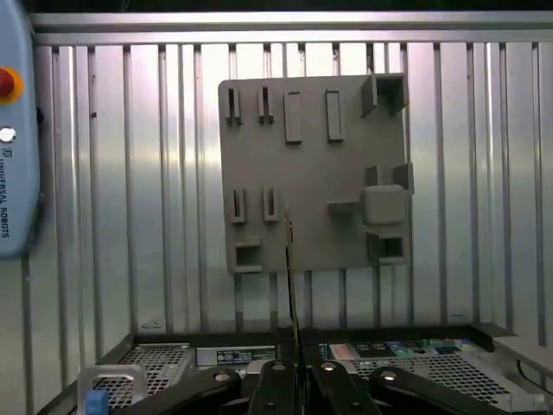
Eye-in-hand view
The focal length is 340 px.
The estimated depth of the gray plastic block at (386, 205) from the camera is 24.7 cm.
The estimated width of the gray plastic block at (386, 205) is 3.1 cm.
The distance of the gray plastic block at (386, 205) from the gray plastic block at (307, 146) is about 16.1 cm.
